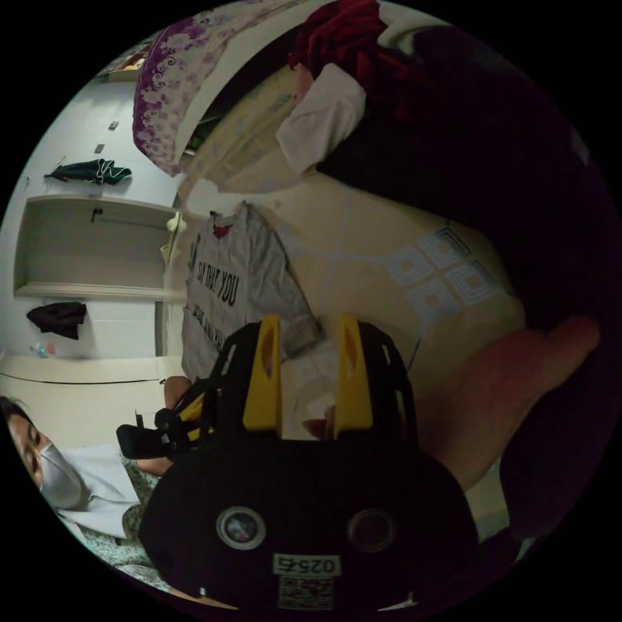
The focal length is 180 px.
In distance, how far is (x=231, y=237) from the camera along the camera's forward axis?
0.362 metres

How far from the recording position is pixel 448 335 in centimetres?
12.0

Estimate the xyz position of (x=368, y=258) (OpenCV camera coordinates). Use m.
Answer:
(0.055, -0.055, 0.168)

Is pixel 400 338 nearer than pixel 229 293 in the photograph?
Yes

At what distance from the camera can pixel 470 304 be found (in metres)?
0.109

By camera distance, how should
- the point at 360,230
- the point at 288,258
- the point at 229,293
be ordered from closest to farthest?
the point at 360,230 → the point at 288,258 → the point at 229,293

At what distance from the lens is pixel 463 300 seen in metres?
0.113

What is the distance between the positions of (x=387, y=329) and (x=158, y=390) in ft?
7.008

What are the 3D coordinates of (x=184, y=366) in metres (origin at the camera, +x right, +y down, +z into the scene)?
(-0.499, 0.196, 0.603)

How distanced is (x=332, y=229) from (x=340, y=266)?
47 millimetres

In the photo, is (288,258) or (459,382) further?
(288,258)

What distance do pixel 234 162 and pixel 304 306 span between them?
56.6 cm

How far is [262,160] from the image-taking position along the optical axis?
31.9cm

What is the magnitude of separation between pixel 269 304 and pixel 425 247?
210mm

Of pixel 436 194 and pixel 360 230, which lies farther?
pixel 360 230

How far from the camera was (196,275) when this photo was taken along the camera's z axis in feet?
1.754

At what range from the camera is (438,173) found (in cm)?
10.4

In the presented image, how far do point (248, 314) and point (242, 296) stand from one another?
42mm

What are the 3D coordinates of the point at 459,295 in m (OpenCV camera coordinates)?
(0.114, -0.016, 0.115)

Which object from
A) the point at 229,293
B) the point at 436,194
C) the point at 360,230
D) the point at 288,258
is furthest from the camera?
the point at 229,293

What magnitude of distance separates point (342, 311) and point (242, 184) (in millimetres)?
415

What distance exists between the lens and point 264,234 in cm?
27.5

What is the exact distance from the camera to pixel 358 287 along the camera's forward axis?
6.90 inches
